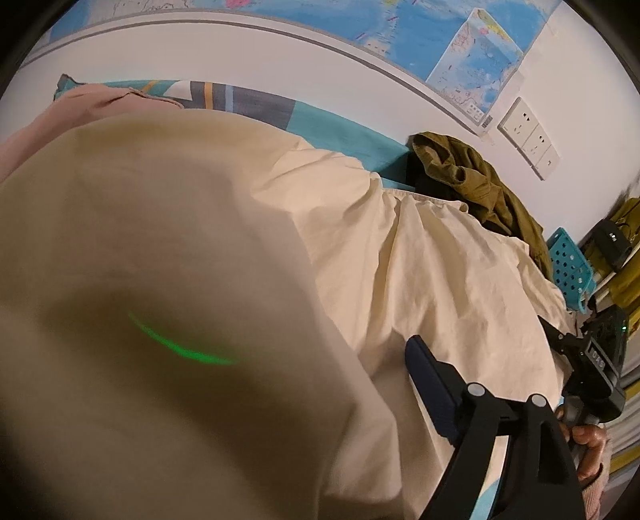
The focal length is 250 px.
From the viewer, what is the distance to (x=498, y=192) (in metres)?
0.261

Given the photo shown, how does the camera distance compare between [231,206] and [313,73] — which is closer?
[231,206]

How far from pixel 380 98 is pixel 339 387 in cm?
36.9

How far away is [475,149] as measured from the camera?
35.5 cm

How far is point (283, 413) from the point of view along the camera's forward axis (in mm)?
71

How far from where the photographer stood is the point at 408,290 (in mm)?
126

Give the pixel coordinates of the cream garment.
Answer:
(420, 256)

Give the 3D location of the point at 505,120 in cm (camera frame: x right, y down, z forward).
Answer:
(34.5, -28.8, 29.5)

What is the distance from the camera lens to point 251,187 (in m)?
0.108

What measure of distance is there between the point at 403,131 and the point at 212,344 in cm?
40.0

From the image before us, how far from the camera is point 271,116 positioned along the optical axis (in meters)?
0.279

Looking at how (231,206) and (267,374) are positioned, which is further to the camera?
(231,206)

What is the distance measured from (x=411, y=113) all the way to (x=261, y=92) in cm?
22.8

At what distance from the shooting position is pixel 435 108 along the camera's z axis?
0.970ft

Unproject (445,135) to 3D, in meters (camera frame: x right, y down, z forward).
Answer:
(0.212, -0.235, 0.332)

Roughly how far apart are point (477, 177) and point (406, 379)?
269mm

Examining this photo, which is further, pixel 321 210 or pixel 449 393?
pixel 321 210

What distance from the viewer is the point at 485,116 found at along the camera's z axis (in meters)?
0.296
